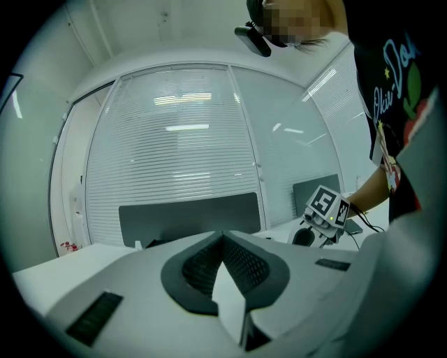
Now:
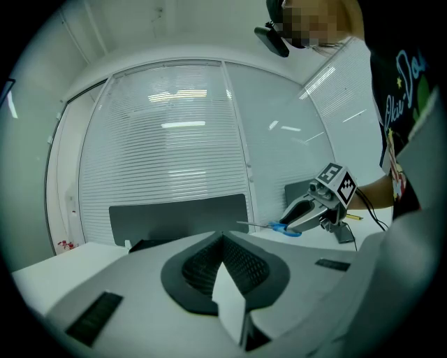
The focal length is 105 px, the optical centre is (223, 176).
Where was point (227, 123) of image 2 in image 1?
[236, 125]
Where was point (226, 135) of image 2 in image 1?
[236, 137]
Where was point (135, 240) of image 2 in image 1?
[147, 240]
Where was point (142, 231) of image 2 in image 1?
[154, 231]
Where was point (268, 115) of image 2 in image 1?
[274, 118]
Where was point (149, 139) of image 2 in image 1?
[159, 139]
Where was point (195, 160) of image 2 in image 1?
[206, 160]
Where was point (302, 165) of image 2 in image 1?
[307, 165]
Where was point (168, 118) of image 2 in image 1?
[178, 119]
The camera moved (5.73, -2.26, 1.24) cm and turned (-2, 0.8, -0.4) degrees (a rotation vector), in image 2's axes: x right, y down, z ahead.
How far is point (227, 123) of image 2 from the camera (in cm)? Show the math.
In image 1: (236, 125)
Lens distortion: small
Corrected for the turn = (236, 125) rotated by (2, -0.8, 0.4) degrees = (235, 121)
Shift in x = 235 - 227 = 8 px, too small to triangulate
Estimated depth: about 67.6 cm
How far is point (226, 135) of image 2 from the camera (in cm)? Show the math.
In image 1: (236, 137)
Lens distortion: small
Corrected for the turn = (236, 137) rotated by (2, -0.8, 0.4) degrees = (235, 133)
Shift in x = 235 - 226 = 9 px, too small to triangulate
Estimated depth: about 65.8 cm
